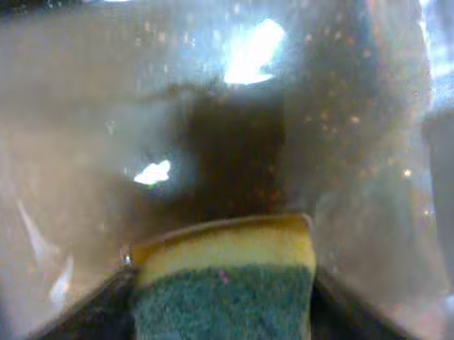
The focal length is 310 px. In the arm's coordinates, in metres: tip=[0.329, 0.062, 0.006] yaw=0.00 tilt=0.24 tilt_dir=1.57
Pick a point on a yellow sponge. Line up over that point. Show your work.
Yellow sponge: at (225, 254)
Going straight down, the gripper lands at: (221, 281)
Offset right in the picture ≈ 0.001 m
Offset up in the picture ≈ 0.015 m
Picture right, in the arm's axes = (cos(yaw), sin(yaw)) = (cos(0.00), sin(0.00)) = (1.000, 0.000)
Picture up, in the arm's axes = (-sin(yaw), cos(yaw)) = (0.000, 1.000)
Move = offset right · picture right + offset up · picture up = 0.001 · (1.000, 0.000) + 0.015 · (0.000, 1.000) = (0.001, 0.015) m
Target = tip + move = (0.329, 0.062) + (0.001, 0.015) = (0.330, 0.077) m
Length of the move = √(0.001² + 0.015²) = 0.015 m
Lined up already (within 0.02 m)? 0.015 < 0.02, so yes
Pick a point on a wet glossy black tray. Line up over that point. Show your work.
Wet glossy black tray: at (64, 142)
Going straight down, the gripper lands at: (221, 281)
Offset right in the picture ≈ -0.052 m
Offset up in the picture ≈ 0.042 m
Picture right, in the arm's axes = (cos(yaw), sin(yaw)) = (cos(0.00), sin(0.00)) = (1.000, 0.000)
Picture up, in the arm's axes = (-sin(yaw), cos(yaw)) = (0.000, 1.000)
Move = offset right · picture right + offset up · picture up = -0.052 · (1.000, 0.000) + 0.042 · (0.000, 1.000) = (-0.052, 0.042) m
Target = tip + move = (0.329, 0.062) + (-0.052, 0.042) = (0.277, 0.104) m
Length of the move = √((-0.052)² + 0.042²) = 0.067 m
Lined up already (within 0.02 m)? 0.067 ≥ 0.02, so no
